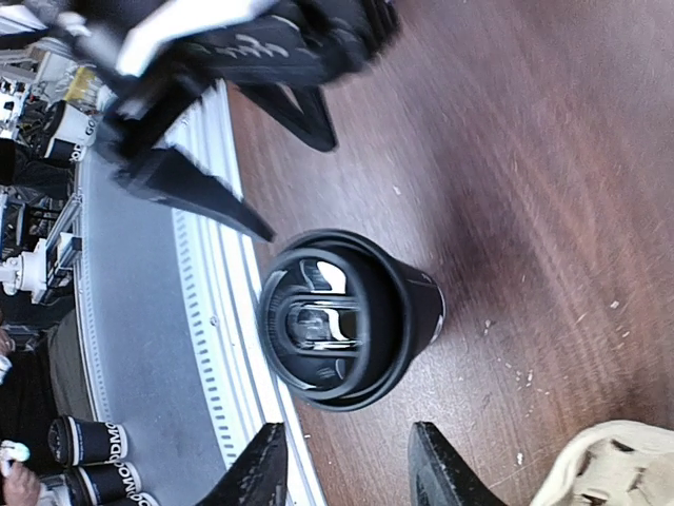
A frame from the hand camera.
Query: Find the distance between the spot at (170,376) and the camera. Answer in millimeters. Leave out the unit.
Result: 406
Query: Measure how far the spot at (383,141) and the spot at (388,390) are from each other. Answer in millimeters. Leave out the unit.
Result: 204
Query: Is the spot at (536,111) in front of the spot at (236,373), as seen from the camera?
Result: yes
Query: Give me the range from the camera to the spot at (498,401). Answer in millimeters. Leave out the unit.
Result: 218
